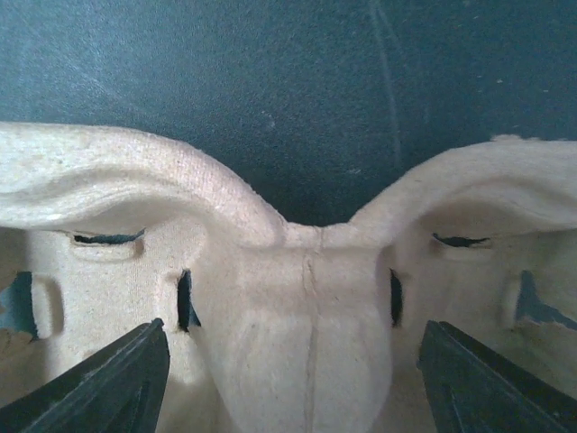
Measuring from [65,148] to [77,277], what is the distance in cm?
6.1

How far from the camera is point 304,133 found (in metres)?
0.11

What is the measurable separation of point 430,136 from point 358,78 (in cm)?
2.9

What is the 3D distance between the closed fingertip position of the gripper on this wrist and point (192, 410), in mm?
41

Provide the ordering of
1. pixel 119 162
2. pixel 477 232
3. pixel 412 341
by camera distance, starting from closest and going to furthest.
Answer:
1. pixel 119 162
2. pixel 477 232
3. pixel 412 341

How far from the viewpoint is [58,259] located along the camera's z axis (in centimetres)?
10.4

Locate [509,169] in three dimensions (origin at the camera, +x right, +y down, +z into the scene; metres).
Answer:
(0.044, -0.010, 0.068)

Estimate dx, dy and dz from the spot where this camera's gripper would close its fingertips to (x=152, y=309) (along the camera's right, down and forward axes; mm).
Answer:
(-44, -4, 15)

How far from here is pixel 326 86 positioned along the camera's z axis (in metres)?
0.10

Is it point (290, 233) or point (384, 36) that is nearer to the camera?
point (290, 233)

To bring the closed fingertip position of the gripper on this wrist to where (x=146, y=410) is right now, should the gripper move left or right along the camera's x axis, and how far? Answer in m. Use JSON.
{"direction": "left", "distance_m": 0.035}

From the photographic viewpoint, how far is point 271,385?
7.5cm

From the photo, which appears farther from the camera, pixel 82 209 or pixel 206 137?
pixel 206 137

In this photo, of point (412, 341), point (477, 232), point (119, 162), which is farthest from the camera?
point (412, 341)

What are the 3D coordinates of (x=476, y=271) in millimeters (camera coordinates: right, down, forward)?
(64, 18, 117)

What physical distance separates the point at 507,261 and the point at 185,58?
0.391ft

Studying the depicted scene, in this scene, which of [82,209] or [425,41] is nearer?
[82,209]

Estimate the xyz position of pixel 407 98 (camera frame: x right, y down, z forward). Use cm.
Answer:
(3.7, -3.6, 10.7)

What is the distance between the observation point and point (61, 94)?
9.8cm

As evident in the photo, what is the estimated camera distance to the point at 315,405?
0.08 m

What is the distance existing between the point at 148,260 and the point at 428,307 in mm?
92

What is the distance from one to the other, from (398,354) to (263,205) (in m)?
0.08

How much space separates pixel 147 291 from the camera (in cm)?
10.9

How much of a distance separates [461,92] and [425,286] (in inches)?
2.46

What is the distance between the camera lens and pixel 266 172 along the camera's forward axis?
0.353ft

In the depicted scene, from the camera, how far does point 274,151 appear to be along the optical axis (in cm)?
10.7

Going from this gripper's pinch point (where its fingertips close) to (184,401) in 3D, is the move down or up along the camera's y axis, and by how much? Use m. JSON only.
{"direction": "down", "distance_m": 0.024}
